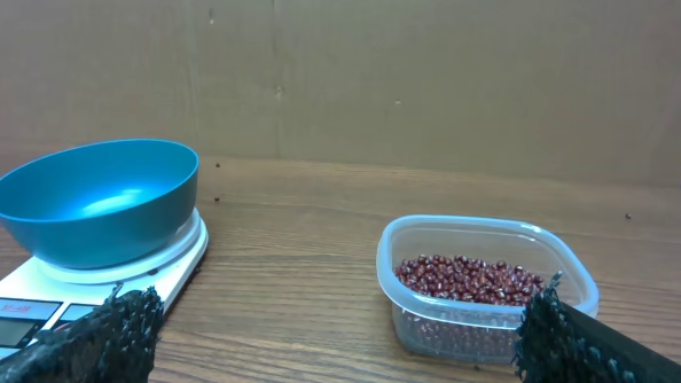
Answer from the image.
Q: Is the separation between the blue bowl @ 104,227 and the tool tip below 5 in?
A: no
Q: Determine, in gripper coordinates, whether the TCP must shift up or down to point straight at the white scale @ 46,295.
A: down
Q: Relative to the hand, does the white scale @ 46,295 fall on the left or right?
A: left
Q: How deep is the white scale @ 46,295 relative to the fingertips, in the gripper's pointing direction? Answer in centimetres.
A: about 16.6 cm
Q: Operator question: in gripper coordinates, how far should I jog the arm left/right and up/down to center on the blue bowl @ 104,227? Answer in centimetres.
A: left 18.6 cm and down 8.4 cm
